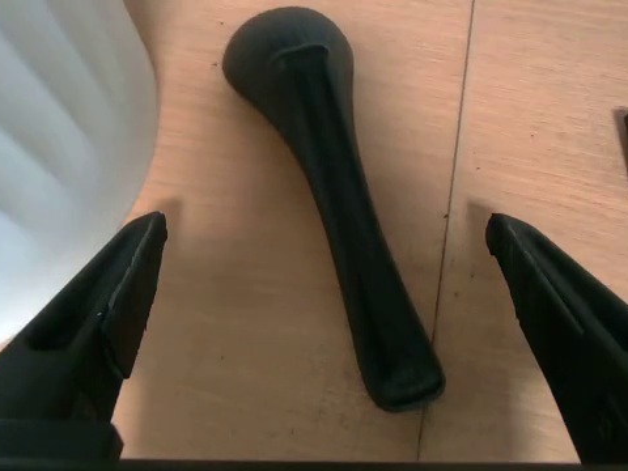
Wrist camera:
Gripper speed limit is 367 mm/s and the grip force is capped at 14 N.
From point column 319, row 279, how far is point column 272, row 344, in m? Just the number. 0.026
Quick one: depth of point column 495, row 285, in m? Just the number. 0.141
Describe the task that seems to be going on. The gripper seems to be about to pick up the dark object lying between its fingers.
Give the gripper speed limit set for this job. 367 mm/s
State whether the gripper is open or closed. The gripper is open, with its fingers spread apart.
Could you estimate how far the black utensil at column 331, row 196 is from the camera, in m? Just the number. 0.134
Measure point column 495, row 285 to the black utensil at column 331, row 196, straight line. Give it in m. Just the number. 0.061
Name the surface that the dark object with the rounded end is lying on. A light wooden surface
